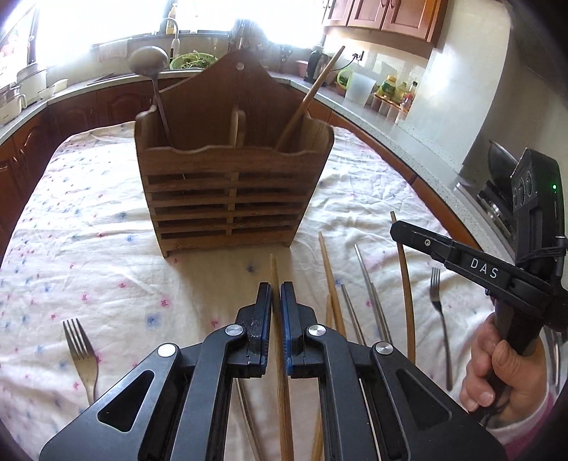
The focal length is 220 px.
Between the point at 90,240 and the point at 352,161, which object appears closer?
the point at 90,240

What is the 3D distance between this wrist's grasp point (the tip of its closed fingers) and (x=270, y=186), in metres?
0.086

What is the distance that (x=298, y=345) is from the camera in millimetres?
70

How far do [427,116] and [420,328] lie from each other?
879 millimetres

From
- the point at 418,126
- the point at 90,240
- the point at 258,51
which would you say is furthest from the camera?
the point at 258,51

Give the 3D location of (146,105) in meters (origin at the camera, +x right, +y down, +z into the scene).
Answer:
(-0.662, -0.663, 0.862)

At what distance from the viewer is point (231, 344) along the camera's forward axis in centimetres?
6.9

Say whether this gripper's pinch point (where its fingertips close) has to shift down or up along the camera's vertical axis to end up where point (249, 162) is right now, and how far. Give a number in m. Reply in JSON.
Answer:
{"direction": "up", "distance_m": 0.086}

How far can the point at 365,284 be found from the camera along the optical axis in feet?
0.766

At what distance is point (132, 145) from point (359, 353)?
453 millimetres

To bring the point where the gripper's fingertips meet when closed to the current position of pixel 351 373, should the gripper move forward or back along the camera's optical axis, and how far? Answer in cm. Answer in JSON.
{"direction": "back", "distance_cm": 7.9}

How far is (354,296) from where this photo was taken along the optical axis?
8.63 inches

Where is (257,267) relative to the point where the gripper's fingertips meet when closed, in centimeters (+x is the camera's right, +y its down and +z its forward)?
(-1.6, 0.1, 9.0)

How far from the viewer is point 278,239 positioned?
0.235 m

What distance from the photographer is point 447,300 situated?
0.238m

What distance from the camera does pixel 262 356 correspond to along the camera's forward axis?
0.221ft

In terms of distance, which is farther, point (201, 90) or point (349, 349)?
point (201, 90)

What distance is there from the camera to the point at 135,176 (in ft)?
0.899

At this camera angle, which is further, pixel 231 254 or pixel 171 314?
pixel 231 254

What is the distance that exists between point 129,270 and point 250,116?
0.615ft

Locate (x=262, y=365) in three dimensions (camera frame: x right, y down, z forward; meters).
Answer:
(-0.004, 0.044, 0.063)

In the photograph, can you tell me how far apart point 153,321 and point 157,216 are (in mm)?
90

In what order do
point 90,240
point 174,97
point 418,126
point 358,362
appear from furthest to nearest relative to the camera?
point 418,126 → point 90,240 → point 174,97 → point 358,362

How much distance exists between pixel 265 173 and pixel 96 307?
7.73 inches

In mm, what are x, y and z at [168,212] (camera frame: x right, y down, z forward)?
(-87, -16, 167)

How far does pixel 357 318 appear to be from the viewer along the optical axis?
0.660 ft
